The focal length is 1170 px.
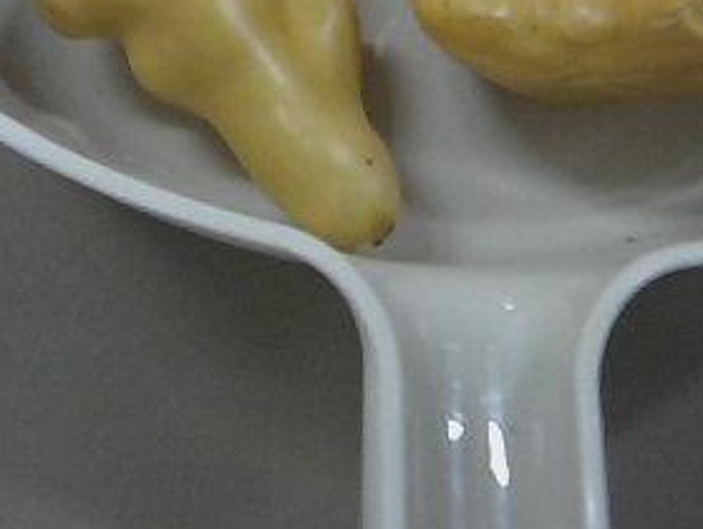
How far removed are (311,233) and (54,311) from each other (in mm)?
54

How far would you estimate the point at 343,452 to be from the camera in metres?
0.217

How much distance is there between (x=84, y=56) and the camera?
21.7cm

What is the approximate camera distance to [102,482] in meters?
0.215

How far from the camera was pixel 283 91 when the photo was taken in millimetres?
193

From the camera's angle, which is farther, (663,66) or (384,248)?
(384,248)

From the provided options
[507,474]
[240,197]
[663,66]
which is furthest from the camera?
[240,197]

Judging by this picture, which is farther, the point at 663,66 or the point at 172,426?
the point at 172,426

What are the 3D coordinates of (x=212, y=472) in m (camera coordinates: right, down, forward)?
(-0.025, 0.037, 0.216)

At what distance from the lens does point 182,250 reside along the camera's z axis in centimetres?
22.1

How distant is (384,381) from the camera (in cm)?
15.6

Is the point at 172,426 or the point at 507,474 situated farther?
the point at 172,426

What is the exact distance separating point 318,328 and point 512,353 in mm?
63

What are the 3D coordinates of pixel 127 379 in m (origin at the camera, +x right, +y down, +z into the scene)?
(-0.040, 0.020, 0.218)

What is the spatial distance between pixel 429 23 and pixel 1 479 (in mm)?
110

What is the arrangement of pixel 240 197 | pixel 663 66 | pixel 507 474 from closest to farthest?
1. pixel 507 474
2. pixel 663 66
3. pixel 240 197

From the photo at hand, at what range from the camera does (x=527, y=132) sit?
222 mm

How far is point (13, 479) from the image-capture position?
21.4 centimetres

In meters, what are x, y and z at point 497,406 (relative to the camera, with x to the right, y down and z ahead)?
(0.020, 0.019, 0.162)

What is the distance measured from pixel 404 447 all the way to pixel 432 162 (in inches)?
3.03

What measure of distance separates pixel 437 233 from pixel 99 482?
0.075 metres

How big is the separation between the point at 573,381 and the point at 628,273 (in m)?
0.018

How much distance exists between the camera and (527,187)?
0.723ft
